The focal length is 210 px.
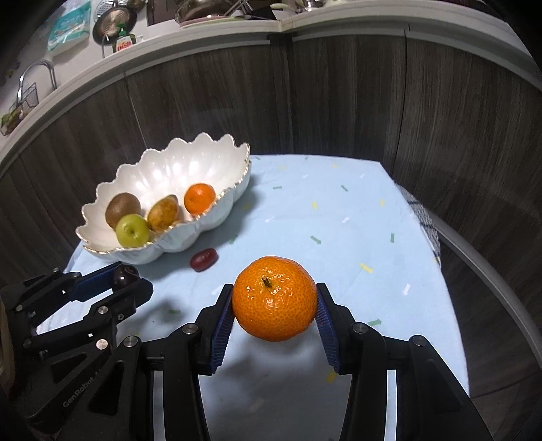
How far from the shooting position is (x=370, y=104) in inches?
12.80

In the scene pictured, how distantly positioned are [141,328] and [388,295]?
252 millimetres

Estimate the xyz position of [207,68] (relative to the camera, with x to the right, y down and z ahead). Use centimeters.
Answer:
(-16.6, -41.8, 38.6)

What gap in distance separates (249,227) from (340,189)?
0.15 m

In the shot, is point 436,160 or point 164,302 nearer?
point 164,302

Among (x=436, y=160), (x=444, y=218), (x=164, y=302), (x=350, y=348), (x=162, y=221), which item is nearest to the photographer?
(x=350, y=348)

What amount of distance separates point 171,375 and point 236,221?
230 mm

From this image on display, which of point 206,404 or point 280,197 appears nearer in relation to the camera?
point 206,404

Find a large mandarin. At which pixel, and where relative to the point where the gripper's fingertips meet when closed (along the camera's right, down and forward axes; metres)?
(274, 298), offset (0.000, -0.007, -0.038)

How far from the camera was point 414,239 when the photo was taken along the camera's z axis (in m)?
0.21

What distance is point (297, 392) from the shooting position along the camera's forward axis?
0.411ft

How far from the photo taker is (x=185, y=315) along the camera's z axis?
18.3cm

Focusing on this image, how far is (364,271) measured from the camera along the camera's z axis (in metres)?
0.20

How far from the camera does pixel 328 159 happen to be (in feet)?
1.20

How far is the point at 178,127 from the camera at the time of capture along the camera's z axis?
1.496ft

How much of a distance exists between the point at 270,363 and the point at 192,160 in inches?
13.91

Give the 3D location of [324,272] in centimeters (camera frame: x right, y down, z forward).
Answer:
(5.1, 3.9, 20.3)

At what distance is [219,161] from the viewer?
334 mm

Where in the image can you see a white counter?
(203, 34)
